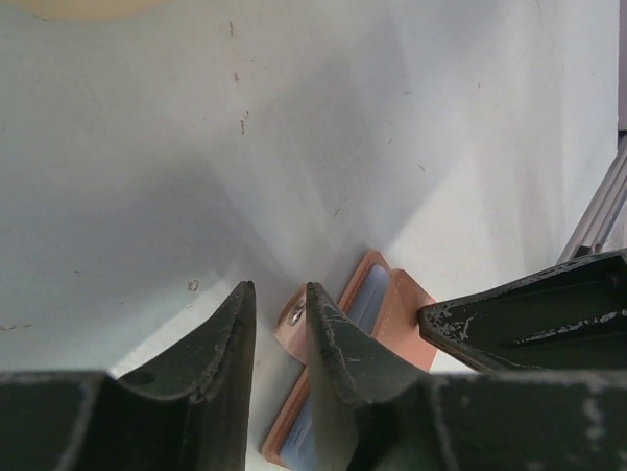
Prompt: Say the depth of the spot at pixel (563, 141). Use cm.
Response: 40.2cm

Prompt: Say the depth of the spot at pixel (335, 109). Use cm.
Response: 18.7cm

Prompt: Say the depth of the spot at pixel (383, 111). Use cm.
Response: 21.0cm

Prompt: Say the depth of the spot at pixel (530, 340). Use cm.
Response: 17.5cm

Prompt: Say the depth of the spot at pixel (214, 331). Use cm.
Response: 9.7cm

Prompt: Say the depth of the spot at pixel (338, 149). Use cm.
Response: 19.2cm

